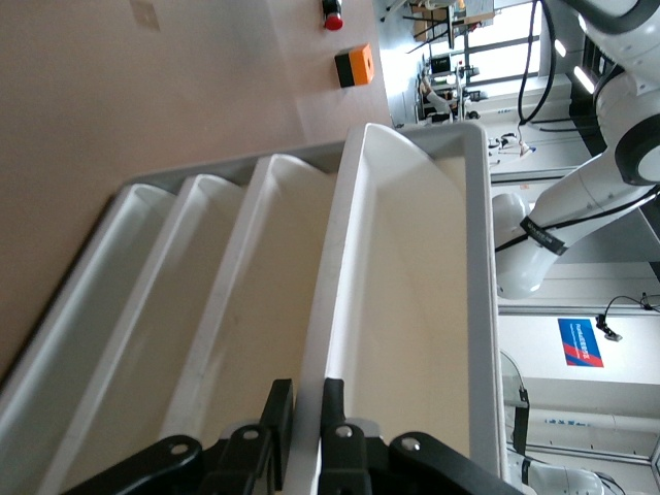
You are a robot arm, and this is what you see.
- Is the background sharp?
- No, the background looks somewhat soft and low in detail.
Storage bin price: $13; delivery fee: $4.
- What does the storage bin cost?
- $13
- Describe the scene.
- Black gripper fingers reach toward a pale container with several open, empty compartments on a brown surface. A small orange and black block and a red and black object lie nearby. A white robot arm and a bright room with windows are visible in the background, which appears turned sideways.
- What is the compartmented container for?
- Storing and sorting small items
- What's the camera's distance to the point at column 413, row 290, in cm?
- 26.9 centimeters
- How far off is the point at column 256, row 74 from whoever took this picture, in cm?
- 54.8 centimeters
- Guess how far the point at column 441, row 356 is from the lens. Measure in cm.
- 26.9 centimeters
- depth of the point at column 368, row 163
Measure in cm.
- 24.1 centimeters
